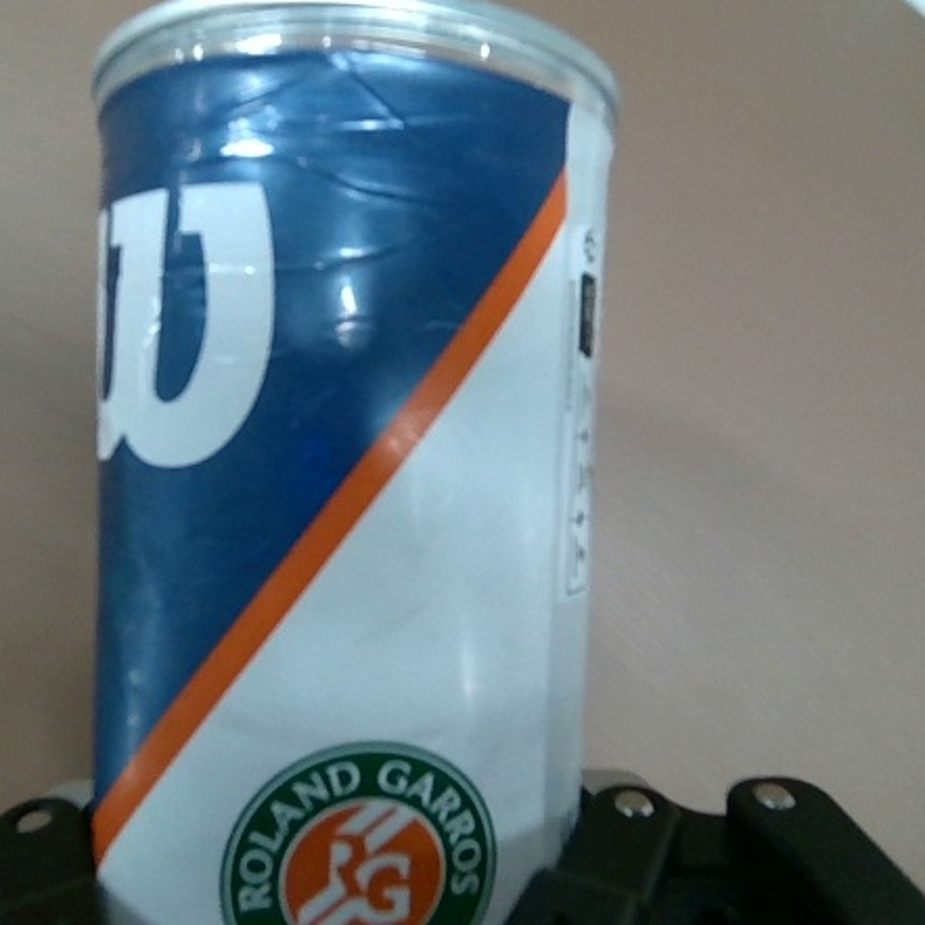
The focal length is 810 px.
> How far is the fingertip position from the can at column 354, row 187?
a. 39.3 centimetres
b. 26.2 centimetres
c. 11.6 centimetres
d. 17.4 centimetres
c
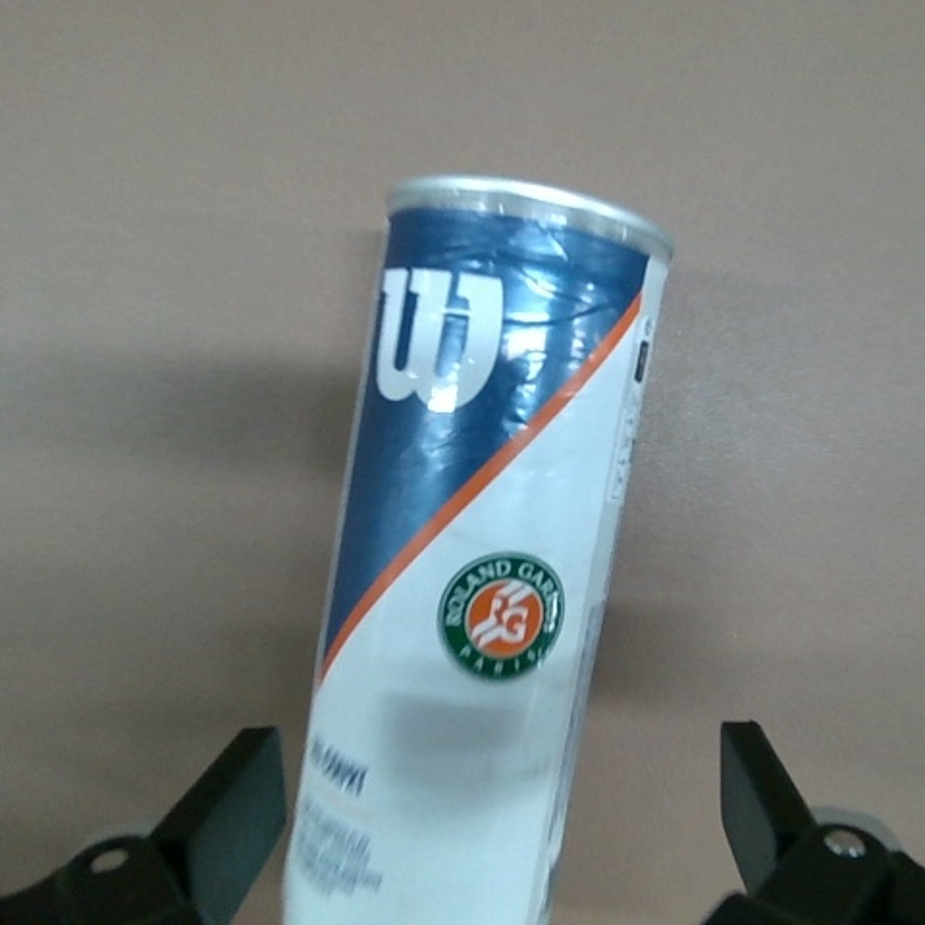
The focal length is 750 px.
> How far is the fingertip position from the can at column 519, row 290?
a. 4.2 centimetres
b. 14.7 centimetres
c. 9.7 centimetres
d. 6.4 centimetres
c
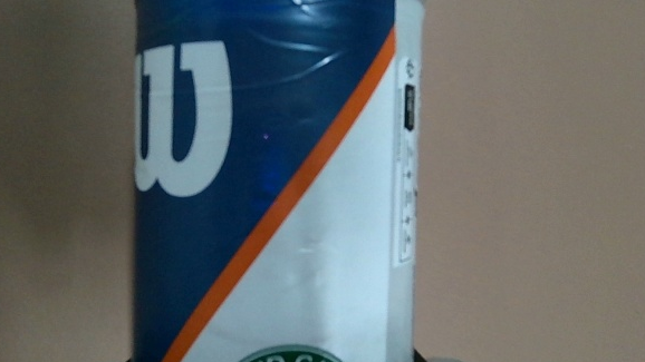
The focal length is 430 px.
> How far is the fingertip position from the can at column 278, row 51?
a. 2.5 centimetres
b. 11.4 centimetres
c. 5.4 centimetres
b
